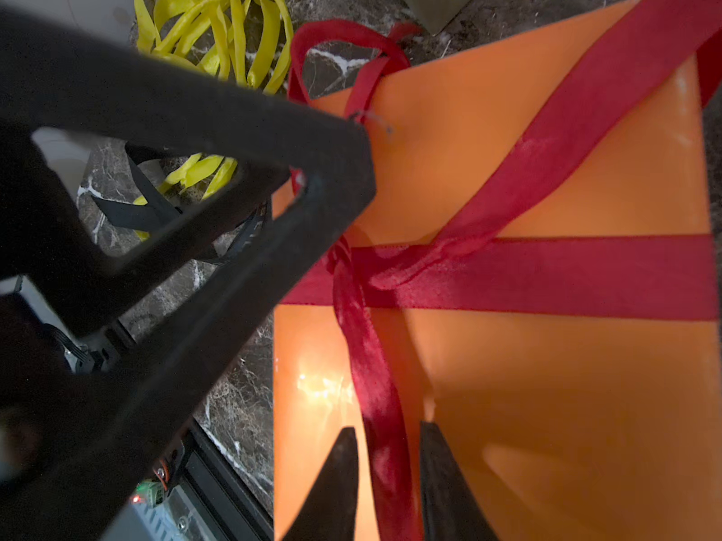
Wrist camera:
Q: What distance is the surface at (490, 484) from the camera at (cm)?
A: Roughly 8.6 centimeters.
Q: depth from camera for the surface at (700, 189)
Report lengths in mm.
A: Roughly 66 millimeters.
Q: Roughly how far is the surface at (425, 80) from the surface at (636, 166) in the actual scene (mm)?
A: Roughly 65 millimeters.
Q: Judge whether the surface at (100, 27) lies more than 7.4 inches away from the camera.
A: Yes.
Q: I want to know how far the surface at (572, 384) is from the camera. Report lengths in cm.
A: Roughly 7.7 centimeters.
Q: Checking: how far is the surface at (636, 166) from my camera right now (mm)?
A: Roughly 72 millimeters.
